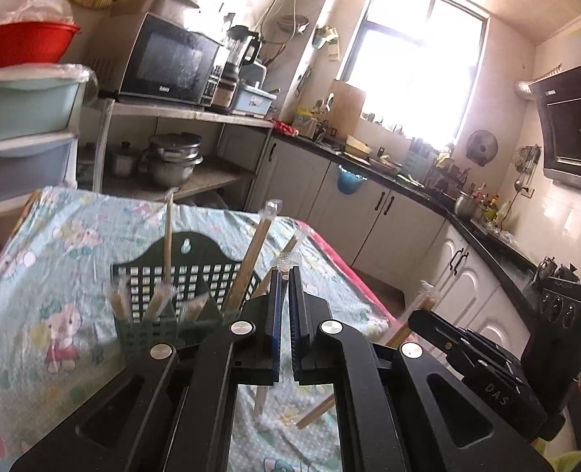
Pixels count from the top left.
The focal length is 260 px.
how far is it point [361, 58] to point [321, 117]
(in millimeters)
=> 716 mm
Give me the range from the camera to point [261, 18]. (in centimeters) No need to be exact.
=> 126 cm
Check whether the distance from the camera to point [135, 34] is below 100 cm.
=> Yes
